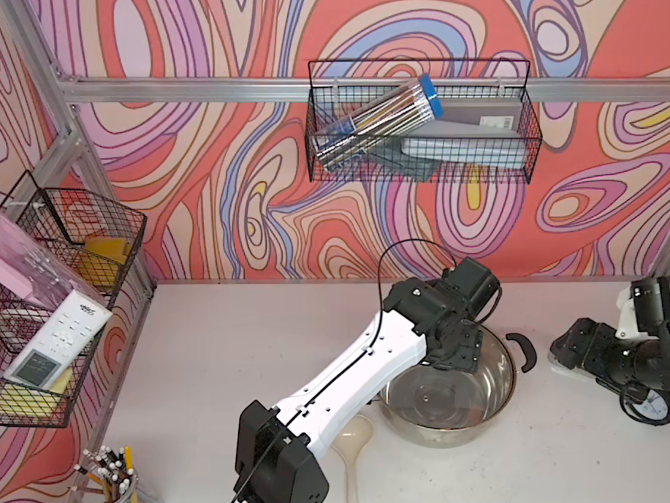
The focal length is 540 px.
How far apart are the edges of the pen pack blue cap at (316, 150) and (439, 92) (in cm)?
20.2
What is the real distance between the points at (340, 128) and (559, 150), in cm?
45.7
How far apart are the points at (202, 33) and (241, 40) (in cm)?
6.1
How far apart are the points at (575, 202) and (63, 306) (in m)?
0.96
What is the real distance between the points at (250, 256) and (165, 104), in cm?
36.7
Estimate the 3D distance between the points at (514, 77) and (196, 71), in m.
0.54
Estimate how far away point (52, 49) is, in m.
0.86
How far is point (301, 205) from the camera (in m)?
1.12
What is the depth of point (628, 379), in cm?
63.1
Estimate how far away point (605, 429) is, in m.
0.97
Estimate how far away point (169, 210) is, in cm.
111.8
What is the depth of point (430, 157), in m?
0.82
